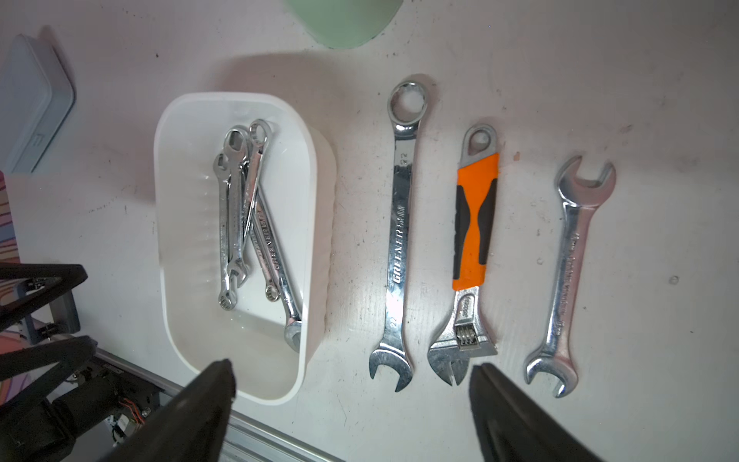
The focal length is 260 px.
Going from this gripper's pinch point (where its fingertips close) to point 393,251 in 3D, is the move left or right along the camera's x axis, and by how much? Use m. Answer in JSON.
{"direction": "right", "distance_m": 0.031}

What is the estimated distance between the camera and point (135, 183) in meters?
0.343

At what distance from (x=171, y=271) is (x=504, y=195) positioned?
1.053ft

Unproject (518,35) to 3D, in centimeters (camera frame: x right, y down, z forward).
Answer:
(11.6, -13.2, 18.7)

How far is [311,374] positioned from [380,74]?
296 millimetres

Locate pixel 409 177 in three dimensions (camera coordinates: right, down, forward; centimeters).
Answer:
(4.3, -4.2, 22.0)

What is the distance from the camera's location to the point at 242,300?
1.023 feet

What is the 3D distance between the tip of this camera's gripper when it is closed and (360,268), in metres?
0.161

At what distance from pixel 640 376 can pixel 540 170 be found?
162 millimetres

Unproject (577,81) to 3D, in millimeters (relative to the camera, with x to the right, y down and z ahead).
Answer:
(153, -97, 180)

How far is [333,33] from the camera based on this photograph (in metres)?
0.206

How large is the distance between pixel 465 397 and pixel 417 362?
5.1 centimetres

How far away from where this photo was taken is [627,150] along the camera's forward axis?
17.7cm

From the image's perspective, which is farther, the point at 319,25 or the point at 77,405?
the point at 77,405

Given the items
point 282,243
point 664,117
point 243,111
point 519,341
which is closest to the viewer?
point 664,117

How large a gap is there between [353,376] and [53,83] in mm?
510

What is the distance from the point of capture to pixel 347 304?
26.6 centimetres

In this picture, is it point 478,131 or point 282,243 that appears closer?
point 478,131

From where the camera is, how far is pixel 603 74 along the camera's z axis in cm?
17.5

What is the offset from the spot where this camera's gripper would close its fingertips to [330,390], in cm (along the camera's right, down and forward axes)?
(-3.3, 11.7, 19.4)

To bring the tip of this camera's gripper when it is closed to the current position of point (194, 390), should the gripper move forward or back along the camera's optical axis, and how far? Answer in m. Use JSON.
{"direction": "back", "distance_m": 0.018}

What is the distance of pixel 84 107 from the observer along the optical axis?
0.353m

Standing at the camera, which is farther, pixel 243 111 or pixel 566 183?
pixel 243 111

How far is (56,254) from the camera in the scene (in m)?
0.430

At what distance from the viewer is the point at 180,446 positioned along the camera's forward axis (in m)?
0.068

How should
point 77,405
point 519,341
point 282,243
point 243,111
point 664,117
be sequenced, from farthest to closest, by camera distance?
point 77,405
point 282,243
point 243,111
point 519,341
point 664,117

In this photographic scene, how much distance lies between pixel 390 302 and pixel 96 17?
47.9cm
